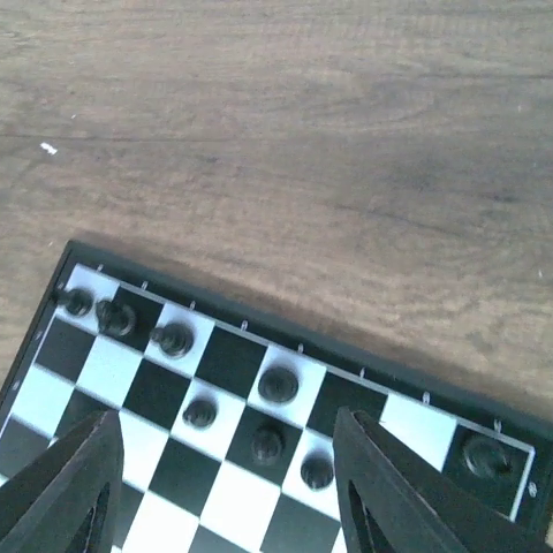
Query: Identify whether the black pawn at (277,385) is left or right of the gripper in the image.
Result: right
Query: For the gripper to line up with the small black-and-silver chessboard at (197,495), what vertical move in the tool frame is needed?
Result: 5.0 inches down
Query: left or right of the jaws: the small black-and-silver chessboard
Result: left
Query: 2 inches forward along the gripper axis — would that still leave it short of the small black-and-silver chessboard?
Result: yes
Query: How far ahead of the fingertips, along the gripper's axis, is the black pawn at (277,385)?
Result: 4.4 inches
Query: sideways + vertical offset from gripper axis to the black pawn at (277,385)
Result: 1.0 inches right, 2.9 inches down
